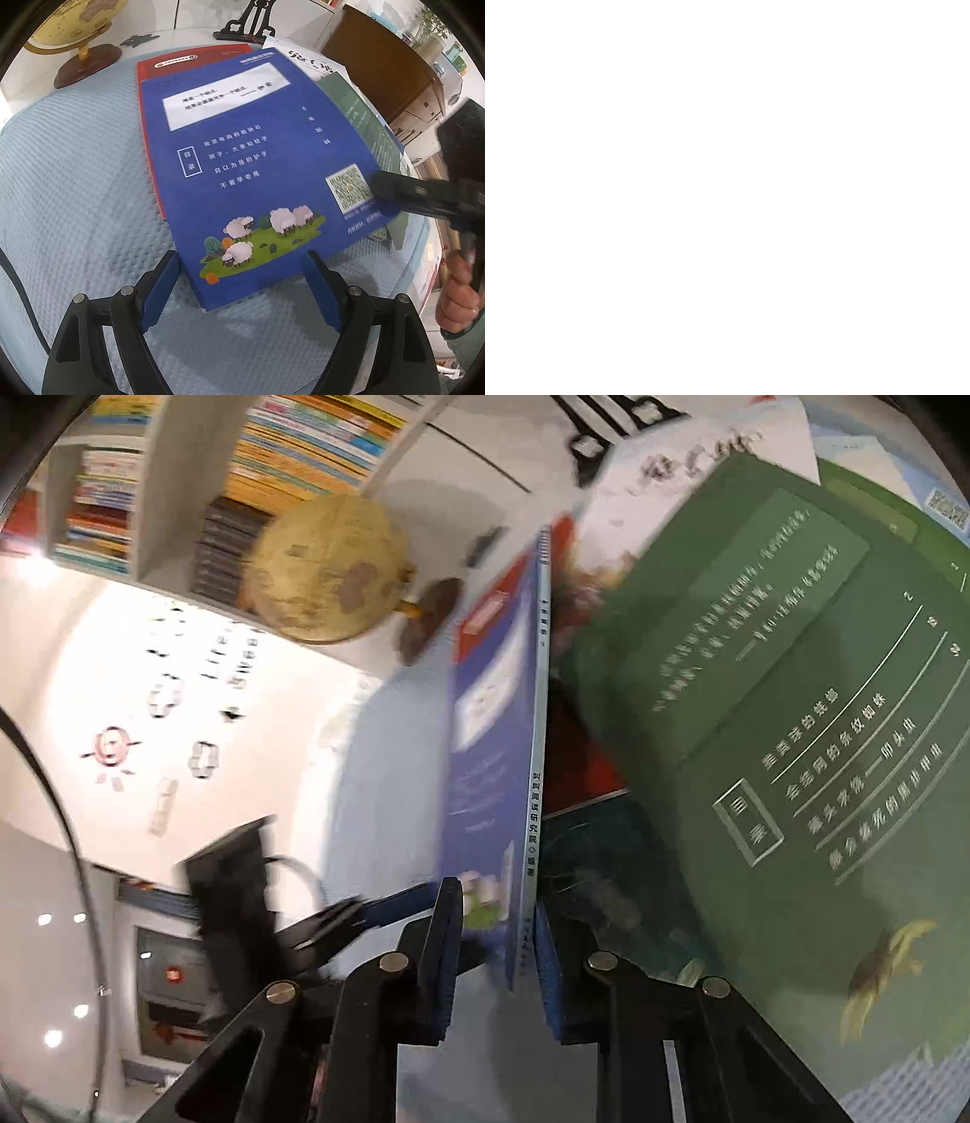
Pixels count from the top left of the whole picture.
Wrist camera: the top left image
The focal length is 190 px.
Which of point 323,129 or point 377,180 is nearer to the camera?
point 377,180

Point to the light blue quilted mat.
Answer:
[76,188]

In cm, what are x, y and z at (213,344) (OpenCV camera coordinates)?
(-1.9, 10.0, 10.3)

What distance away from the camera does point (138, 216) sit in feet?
0.399

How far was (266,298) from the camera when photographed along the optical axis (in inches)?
4.91

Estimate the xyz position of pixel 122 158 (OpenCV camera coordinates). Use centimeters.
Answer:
(-10.1, -3.8, 13.2)

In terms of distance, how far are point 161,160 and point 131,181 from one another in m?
0.030

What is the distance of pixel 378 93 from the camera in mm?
380

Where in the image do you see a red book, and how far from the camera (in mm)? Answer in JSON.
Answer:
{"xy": [148, 70], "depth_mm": 170}

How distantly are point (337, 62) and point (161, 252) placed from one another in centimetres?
74.8

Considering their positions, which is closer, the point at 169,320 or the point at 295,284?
the point at 169,320

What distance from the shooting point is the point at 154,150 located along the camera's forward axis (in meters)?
0.137

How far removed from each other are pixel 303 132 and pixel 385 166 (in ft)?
0.470

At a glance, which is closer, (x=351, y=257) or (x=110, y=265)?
(x=110, y=265)

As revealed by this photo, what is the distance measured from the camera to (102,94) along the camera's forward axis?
5.89 inches

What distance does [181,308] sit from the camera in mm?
108

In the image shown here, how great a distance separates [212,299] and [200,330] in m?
0.025

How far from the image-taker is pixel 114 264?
105mm

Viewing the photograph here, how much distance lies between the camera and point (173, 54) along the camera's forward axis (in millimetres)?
184
